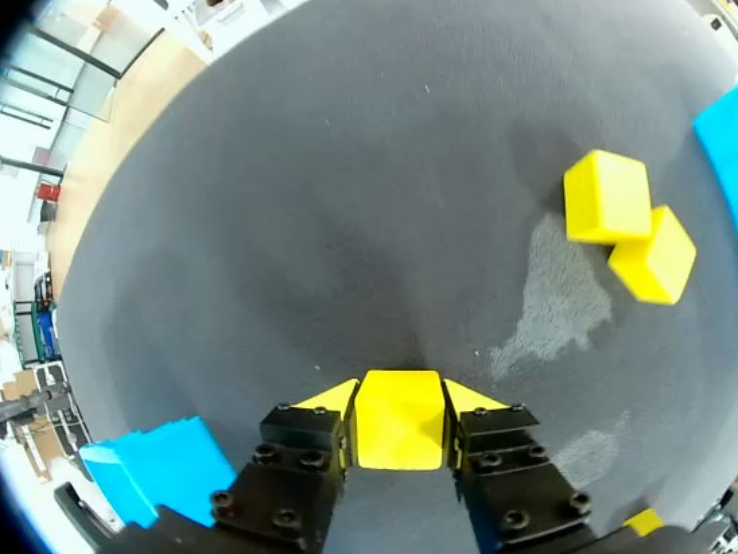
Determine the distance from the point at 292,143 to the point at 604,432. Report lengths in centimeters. Approx. 23.0 cm.
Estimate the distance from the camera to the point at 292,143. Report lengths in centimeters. Approx. 13.2 cm.
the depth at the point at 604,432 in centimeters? Approx. 9.7 cm.
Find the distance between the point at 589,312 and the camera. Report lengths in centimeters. Approx. 10.3 cm.
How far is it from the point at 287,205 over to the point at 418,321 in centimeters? Approx. 8.2 cm.
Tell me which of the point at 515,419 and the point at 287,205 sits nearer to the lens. The point at 515,419.
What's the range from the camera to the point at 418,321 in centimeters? Approx. 11.9 cm.
